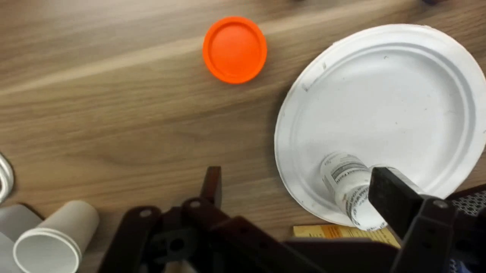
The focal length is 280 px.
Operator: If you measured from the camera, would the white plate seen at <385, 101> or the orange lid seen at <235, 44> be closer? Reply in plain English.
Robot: Weighing the white plate seen at <385, 101> against the orange lid seen at <235, 44> for camera distance, the nearer is the orange lid.
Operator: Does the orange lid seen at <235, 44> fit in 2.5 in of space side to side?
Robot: Yes
